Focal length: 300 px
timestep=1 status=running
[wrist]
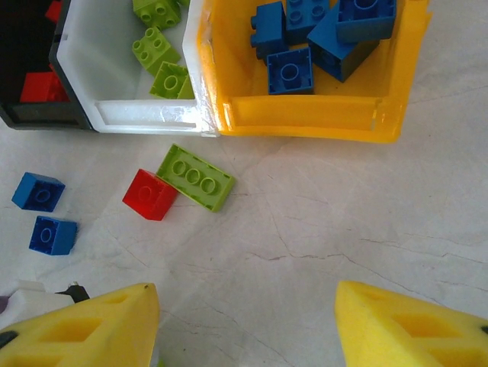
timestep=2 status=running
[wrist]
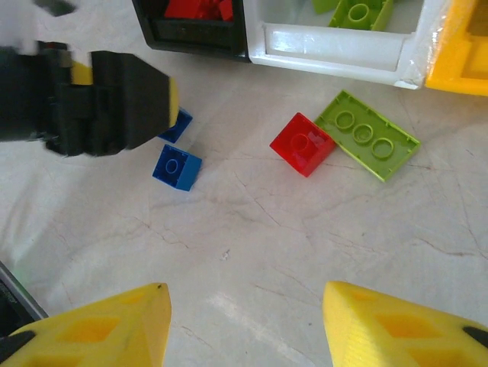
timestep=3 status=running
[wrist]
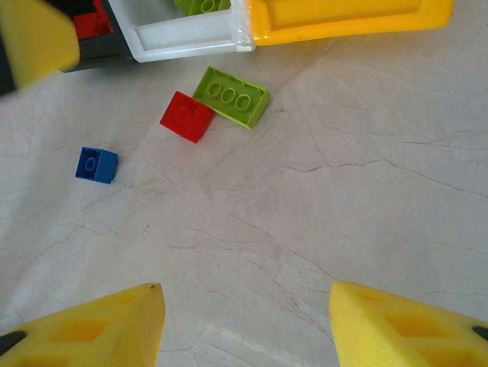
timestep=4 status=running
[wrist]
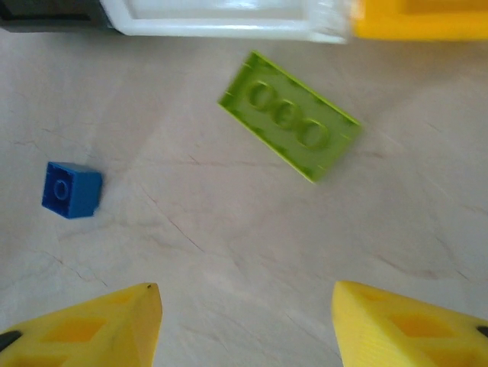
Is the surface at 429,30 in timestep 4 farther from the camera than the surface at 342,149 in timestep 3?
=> no
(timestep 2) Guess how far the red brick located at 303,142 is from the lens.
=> 208 millimetres
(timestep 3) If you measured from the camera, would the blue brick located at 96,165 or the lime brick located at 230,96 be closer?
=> the lime brick
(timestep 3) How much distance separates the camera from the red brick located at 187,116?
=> 245 millimetres
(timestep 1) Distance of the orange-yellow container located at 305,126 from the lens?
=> 194 millimetres
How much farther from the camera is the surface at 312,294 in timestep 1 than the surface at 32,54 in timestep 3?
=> 98 millimetres
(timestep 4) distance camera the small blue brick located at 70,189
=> 195 millimetres
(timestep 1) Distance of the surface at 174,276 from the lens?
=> 245 millimetres
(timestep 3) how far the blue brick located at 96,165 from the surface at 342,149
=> 225 millimetres
